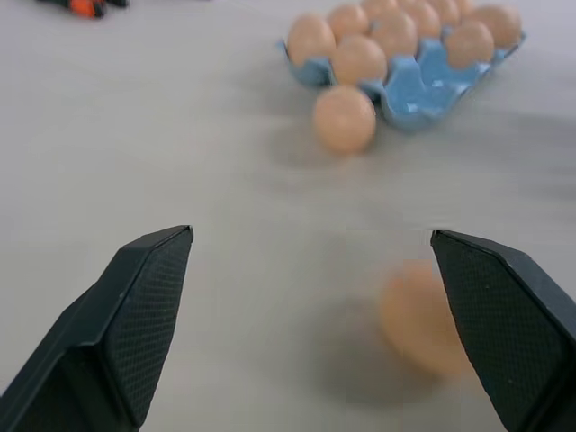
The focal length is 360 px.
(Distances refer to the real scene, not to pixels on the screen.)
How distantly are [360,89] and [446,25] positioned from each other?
0.104m

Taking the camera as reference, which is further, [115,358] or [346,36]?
[346,36]

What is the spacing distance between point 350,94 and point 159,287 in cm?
17.8

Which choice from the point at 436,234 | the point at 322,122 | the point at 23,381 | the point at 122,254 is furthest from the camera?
the point at 322,122

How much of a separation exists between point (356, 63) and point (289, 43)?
0.062m

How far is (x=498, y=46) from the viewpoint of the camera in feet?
0.899

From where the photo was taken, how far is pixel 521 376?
2.56 inches

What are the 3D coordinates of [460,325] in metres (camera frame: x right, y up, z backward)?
(0.041, -0.026, -0.085)

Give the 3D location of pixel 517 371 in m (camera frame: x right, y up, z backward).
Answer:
(0.043, -0.029, -0.066)

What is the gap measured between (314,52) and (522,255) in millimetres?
227

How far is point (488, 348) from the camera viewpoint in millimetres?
75

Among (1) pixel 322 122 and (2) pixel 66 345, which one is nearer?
(2) pixel 66 345

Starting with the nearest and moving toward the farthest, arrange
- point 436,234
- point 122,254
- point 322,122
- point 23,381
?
point 23,381
point 122,254
point 436,234
point 322,122

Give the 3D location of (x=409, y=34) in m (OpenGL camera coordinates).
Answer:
(0.088, 0.133, -0.256)

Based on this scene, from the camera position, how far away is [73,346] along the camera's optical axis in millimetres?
55

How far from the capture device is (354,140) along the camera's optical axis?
21.2cm

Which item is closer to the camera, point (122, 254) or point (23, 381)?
point (23, 381)

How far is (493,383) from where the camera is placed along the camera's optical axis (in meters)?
0.072

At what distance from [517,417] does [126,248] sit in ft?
0.272

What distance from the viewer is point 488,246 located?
80 mm

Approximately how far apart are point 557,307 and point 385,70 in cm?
21.8

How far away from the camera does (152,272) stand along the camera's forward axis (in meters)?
0.073

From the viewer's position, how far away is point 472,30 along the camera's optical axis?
0.825ft
